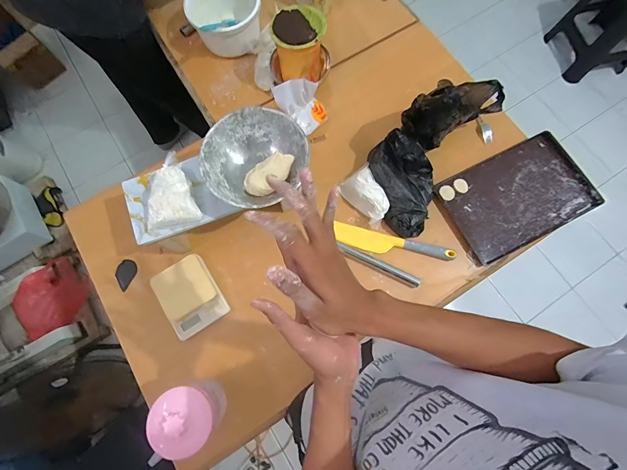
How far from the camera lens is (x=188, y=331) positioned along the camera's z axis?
761 millimetres

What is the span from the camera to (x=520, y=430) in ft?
0.903

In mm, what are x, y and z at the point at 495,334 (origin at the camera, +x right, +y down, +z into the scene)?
(208, 114, 366)

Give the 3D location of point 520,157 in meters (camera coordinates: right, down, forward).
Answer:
(0.569, -0.212, 0.877)

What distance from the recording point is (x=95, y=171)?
173.4cm

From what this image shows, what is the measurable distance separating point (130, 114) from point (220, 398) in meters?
1.568

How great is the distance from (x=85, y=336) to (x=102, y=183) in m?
0.812

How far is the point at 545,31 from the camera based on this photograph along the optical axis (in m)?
1.815

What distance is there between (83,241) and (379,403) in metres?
0.815

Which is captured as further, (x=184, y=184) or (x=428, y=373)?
(x=184, y=184)

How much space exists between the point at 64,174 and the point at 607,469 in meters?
2.215

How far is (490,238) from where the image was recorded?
823 mm

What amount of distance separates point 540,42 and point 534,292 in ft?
4.735

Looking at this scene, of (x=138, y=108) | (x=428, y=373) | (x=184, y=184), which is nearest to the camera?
(x=428, y=373)

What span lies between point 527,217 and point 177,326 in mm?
928

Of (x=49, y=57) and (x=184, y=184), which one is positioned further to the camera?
(x=49, y=57)

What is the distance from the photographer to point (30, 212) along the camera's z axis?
1.496 meters

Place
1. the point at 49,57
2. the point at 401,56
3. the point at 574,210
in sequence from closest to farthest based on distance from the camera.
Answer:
1. the point at 574,210
2. the point at 401,56
3. the point at 49,57

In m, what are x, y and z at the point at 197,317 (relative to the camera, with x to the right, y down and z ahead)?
(-0.278, 0.198, 0.767)

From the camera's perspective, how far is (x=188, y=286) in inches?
30.27

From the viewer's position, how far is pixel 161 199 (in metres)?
0.670

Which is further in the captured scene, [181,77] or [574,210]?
[181,77]

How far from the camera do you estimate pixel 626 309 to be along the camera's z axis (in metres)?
1.480
